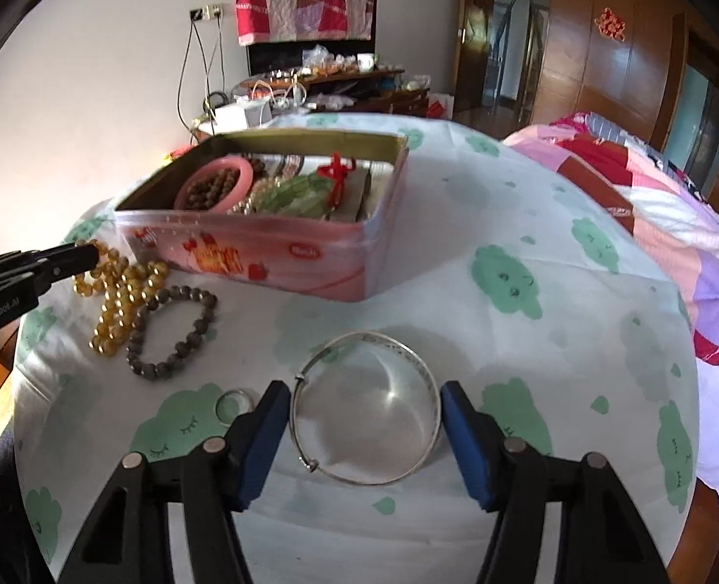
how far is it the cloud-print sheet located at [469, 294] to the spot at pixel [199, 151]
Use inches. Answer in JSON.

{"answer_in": 10.8}

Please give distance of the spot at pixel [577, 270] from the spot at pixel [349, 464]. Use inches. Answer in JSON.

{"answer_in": 7.9}

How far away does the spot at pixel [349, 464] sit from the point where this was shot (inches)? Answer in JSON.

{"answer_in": 4.2}

